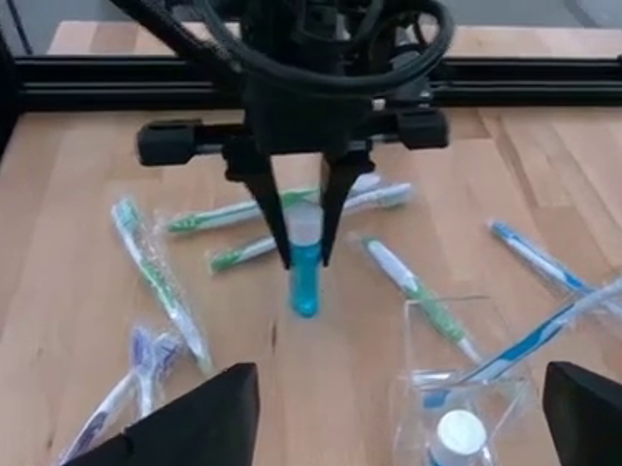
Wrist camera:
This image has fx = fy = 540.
> A curtain drawn sideways across the camera's view hides the small blue bottle @ (461,436) sooner than the small teal bottle @ (302,213). Was it drawn from the left or right?
right
> If I nudge the small teal bottle @ (302,213) horizontally to decrease its separation from the gripper, does it move right or left?
right
> If pixels are streamed from the bottom row upward, does the small blue bottle @ (461,436) arrive before the small teal bottle @ (302,213)?
yes
